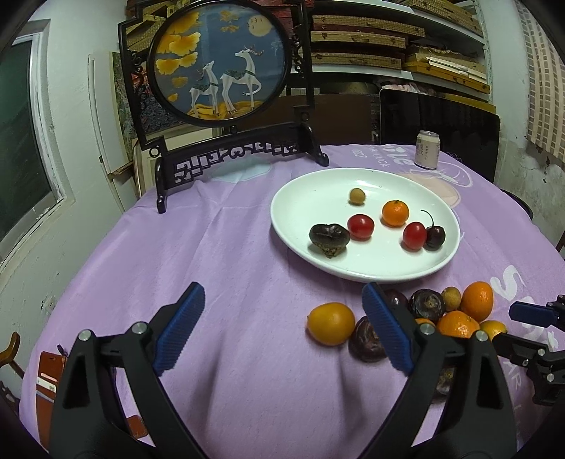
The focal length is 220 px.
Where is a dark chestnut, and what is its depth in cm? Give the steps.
Position in the image: (329, 238)
Edges: (315, 224), (344, 250)
Apparent size = √((344 - 315)² + (250 - 224)²) = 39 px
Actual size ≈ 4.1 cm
Depth = focal length × actual size / apparent size = 220 × 4.1 / 39 = 23.1 cm
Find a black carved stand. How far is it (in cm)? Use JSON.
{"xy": [219, 64], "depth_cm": 33.6}
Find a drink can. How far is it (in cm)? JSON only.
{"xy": [427, 150], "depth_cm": 42.1}
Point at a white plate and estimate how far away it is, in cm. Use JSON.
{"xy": [300, 198], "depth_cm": 32.8}
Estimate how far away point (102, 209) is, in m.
0.948
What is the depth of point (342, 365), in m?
0.141
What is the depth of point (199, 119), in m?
0.381
